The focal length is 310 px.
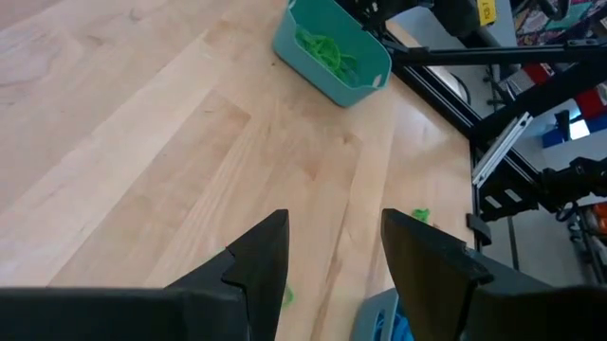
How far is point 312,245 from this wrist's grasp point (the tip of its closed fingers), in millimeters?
197

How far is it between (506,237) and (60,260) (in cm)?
258.2

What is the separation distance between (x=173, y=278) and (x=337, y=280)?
151 mm

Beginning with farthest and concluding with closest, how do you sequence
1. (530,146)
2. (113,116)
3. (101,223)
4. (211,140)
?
(530,146)
(211,140)
(113,116)
(101,223)

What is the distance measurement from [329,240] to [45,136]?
0.249 m

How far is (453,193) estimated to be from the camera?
484 mm

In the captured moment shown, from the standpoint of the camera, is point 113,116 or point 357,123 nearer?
point 113,116

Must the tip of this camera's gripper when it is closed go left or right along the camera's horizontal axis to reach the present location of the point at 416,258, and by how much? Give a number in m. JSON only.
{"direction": "right", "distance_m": 0.019}

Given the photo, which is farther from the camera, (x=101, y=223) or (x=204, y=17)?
(x=204, y=17)

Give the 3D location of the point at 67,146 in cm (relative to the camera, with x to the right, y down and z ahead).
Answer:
(-17.3, -2.0, 22.0)

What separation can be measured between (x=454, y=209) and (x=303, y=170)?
0.271m

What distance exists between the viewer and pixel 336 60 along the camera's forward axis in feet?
1.376

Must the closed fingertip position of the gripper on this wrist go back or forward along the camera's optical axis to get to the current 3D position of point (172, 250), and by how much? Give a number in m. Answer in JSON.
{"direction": "forward", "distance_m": 0.120}

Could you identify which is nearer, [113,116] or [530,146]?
[113,116]

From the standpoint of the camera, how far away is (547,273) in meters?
2.285

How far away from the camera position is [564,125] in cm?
336.7

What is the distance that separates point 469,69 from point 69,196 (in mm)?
827

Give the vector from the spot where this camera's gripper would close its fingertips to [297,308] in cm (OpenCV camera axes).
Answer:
(-1.8, 9.7, 15.5)

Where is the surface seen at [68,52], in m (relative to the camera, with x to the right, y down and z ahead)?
(-0.194, -0.099, 0.249)

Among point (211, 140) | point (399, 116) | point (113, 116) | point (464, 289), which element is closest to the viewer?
point (464, 289)

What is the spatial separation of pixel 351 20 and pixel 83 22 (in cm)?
30.5

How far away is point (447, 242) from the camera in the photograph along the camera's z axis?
0.255 ft

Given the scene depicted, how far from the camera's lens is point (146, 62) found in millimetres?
284

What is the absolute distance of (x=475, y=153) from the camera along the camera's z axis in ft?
1.918

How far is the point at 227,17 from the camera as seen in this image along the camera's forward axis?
370 mm

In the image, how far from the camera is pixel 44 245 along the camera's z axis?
191 mm

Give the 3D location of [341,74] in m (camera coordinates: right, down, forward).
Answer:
(0.050, -0.138, 0.427)
